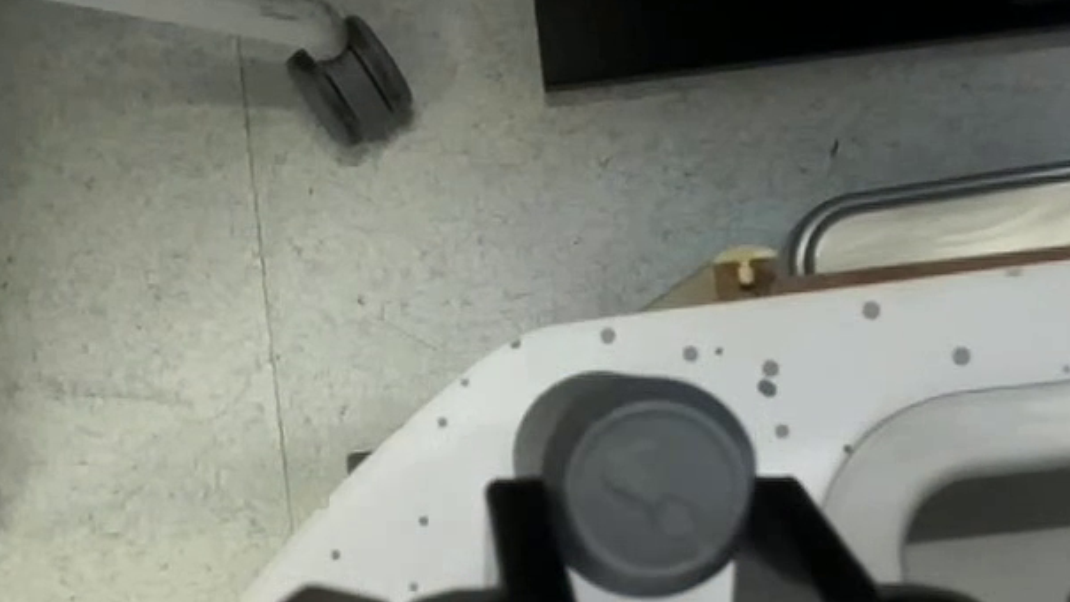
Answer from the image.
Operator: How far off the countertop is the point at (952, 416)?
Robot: The point at (952, 416) is 0.0 inches above the countertop.
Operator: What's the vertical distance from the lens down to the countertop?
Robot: The lens's height over the countertop is 9.3 inches.
